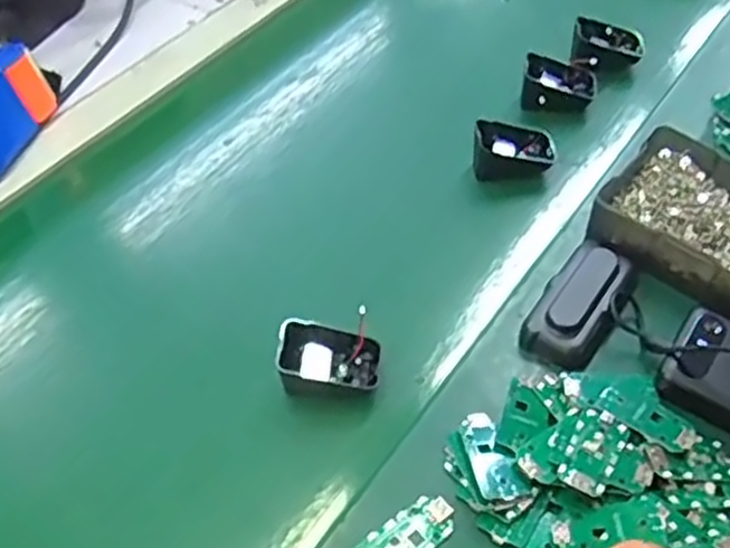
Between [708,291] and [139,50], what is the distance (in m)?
0.607

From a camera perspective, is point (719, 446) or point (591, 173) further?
point (591, 173)

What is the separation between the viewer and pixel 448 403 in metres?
0.529

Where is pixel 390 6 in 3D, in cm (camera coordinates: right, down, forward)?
(2.9, -28.9, 86.8)

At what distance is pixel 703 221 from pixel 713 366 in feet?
0.520

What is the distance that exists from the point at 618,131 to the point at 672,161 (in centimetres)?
9.7

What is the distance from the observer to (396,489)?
497 millimetres

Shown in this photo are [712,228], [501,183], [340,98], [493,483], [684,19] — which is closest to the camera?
[493,483]

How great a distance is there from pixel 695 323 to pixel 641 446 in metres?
0.113

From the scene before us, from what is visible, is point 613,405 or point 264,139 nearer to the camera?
point 613,405

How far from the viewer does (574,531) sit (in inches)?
17.88

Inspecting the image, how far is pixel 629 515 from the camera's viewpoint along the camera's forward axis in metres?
0.453

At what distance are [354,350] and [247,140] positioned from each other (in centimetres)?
27.7

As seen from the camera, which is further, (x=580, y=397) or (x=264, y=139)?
(x=264, y=139)

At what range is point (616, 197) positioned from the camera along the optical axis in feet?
2.045

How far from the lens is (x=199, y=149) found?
2.375ft

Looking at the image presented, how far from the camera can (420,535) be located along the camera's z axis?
0.471 meters

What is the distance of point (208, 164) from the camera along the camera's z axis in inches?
28.17

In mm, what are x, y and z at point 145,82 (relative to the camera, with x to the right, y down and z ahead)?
(-219, -192, 824)

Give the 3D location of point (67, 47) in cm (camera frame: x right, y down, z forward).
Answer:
(-29.8, -22.8, 83.4)

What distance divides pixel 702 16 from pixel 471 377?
2.022 ft

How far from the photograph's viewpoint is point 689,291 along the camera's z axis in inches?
23.06

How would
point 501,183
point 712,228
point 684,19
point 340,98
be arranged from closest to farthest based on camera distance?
point 712,228 → point 501,183 → point 340,98 → point 684,19
